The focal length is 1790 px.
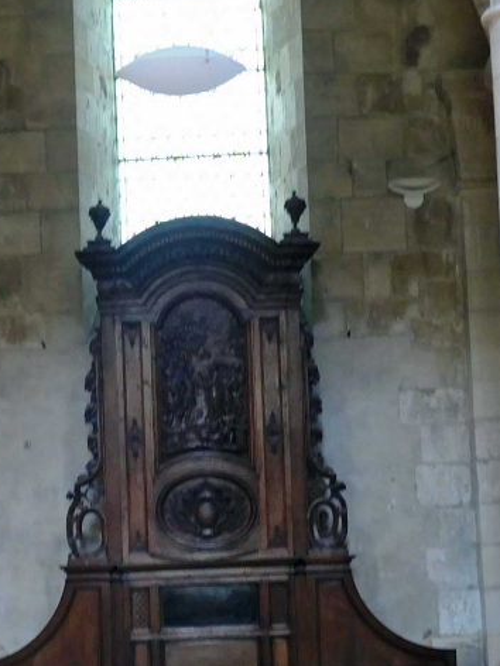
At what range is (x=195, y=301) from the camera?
11978mm

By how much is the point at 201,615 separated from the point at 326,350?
2.16m

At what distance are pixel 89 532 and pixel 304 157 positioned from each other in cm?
309

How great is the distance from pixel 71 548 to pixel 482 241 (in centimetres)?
363

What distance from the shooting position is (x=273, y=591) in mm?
11705

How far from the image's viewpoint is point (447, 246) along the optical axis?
42.1ft

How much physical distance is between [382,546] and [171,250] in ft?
8.52

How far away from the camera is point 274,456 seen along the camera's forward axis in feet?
38.7

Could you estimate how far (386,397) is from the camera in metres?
12.7

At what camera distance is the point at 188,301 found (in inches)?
471

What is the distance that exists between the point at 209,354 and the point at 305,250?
94 cm

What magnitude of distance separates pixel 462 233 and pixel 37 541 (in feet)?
12.2

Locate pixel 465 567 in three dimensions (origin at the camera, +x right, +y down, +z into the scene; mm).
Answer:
(1493, 1631, 12547)

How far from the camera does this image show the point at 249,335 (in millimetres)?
11897

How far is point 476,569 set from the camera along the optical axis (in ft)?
41.1

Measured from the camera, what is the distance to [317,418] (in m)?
12.0

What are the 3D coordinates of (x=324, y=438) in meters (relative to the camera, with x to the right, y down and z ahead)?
(0.52, 0.74, 12.66)

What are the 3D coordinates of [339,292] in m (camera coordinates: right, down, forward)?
(0.64, -0.29, 12.76)
